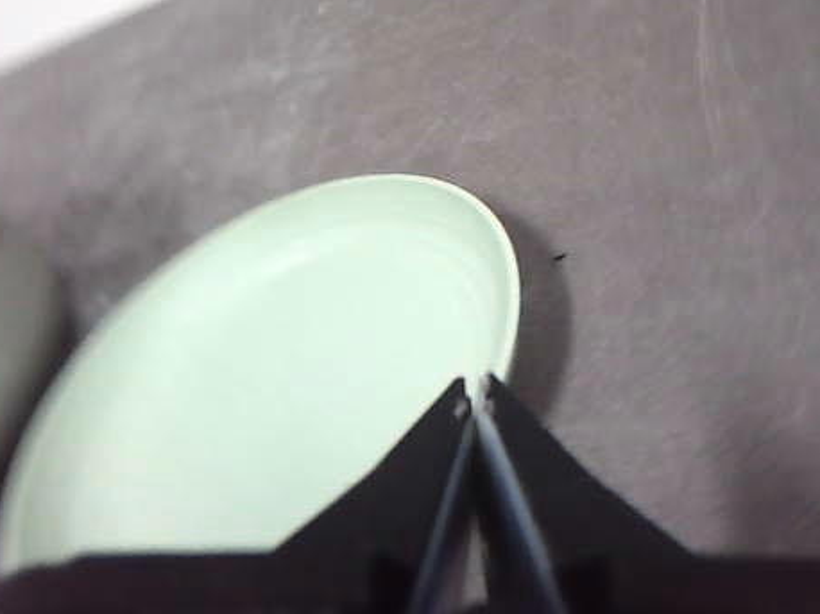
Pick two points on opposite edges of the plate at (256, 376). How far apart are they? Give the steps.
Physical size ≈ 20.0 cm
Opposite edges: (0, 568), (488, 207)
Size in the image = sqrt((488 - 0)^2 + (568 - 207)^2) = 607 px
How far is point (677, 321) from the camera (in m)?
0.254
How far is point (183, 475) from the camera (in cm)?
29.0
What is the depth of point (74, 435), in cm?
31.0
